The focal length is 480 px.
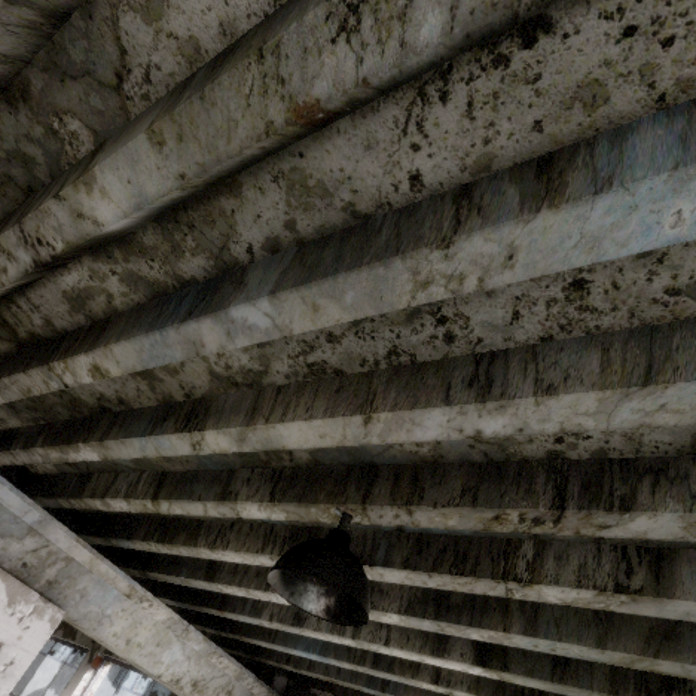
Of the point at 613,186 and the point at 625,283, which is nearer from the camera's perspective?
the point at 613,186

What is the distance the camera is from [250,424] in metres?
1.92

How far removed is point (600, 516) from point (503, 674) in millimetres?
1768

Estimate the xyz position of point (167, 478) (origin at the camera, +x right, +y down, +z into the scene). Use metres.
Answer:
(-1.11, 0.80, 2.85)

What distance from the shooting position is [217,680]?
4.22 m

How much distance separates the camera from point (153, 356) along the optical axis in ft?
5.97

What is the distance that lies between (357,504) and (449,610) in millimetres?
1029

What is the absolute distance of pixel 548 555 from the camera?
6.56 ft

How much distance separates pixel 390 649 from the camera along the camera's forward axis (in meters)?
3.12

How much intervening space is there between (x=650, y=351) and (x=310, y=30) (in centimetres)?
108

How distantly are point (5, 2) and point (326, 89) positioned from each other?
0.80 metres

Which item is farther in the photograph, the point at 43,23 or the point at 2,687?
the point at 2,687

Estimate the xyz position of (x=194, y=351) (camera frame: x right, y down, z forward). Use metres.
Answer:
(-0.56, 0.01, 1.71)

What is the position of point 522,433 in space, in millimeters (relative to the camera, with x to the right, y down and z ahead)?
(517, 255, 1433)

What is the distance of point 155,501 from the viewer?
2.83 metres

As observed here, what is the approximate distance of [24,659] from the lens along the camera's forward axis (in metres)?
2.99

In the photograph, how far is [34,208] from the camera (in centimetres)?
152

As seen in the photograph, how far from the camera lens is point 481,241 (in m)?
1.09

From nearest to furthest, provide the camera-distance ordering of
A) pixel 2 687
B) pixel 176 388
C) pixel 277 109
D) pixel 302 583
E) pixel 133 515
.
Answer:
pixel 277 109 → pixel 302 583 → pixel 176 388 → pixel 2 687 → pixel 133 515

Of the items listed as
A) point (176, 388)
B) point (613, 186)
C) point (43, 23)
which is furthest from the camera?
point (176, 388)

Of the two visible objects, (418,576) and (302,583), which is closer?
(302,583)

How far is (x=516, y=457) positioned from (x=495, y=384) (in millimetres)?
486

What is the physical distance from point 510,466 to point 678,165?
117 cm
